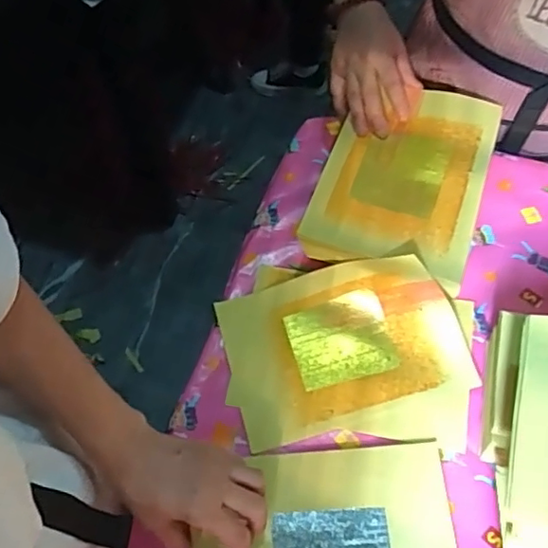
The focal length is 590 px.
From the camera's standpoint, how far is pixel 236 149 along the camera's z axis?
1634 millimetres

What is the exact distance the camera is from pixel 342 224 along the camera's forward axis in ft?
1.94

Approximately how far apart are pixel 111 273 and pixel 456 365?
3.700 ft

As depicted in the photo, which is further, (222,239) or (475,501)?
(222,239)

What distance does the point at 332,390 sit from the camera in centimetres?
57.3

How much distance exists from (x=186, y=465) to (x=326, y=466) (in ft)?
0.46

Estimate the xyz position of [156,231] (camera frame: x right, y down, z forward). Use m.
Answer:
(-0.313, -0.113, 1.566)

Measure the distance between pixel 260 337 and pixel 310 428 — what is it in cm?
10.3

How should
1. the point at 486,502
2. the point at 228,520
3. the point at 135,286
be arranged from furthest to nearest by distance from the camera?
the point at 135,286 > the point at 486,502 > the point at 228,520

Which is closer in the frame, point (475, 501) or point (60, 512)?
point (60, 512)

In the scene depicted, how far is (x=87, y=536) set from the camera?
42.1 centimetres

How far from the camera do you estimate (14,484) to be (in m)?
0.30

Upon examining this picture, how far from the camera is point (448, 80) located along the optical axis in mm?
724

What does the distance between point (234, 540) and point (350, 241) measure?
285 millimetres

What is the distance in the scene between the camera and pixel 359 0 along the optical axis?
64.2cm

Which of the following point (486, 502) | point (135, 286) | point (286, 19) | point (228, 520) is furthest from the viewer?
point (286, 19)

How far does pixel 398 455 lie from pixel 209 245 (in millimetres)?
1103

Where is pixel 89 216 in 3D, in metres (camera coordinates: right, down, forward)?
(-0.487, -0.151, 1.545)

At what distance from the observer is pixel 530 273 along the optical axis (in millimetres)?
632

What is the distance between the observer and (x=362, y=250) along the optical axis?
1.852 feet

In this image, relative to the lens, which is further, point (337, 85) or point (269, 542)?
point (337, 85)

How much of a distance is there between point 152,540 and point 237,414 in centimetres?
13.2

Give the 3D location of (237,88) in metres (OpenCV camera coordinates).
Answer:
(-0.110, -0.561, 1.773)
